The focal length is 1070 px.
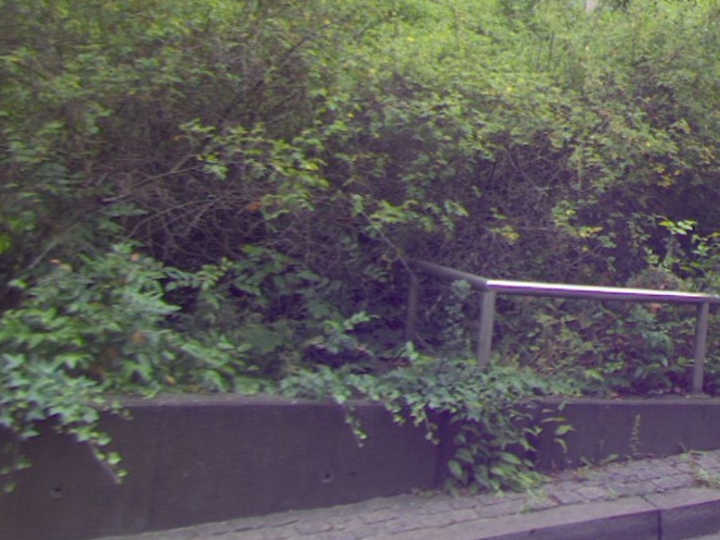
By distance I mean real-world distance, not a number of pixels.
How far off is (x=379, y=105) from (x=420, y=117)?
1.03 ft

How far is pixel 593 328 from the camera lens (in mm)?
5617

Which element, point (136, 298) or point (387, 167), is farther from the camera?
point (387, 167)

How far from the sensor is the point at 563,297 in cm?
548

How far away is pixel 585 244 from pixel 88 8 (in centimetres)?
266

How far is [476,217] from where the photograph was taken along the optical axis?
5.22 meters

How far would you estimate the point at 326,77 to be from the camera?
17.7 feet

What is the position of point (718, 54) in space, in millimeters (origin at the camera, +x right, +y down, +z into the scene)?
(2071, -1205, 5961)

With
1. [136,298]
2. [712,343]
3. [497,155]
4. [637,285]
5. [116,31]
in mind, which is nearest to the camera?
[136,298]

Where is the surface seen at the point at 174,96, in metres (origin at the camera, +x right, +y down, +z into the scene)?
(-0.85, -0.80, 5.41)

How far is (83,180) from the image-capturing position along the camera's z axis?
16.8ft

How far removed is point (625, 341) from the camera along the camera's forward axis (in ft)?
17.3

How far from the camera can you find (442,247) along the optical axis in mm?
5588

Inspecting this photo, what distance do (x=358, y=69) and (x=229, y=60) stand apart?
665 mm

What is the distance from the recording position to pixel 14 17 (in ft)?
17.7

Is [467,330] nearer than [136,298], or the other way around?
[136,298]

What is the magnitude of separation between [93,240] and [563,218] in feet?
7.05

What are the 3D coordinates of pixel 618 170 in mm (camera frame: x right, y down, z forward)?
(1313, -482, 5389)

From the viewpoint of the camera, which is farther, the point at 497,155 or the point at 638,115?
the point at 497,155

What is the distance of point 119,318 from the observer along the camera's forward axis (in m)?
4.33

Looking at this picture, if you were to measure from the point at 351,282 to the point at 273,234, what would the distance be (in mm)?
461

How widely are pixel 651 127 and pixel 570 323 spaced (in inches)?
52.8

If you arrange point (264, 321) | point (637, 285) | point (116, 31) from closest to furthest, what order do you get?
point (637, 285) < point (116, 31) < point (264, 321)
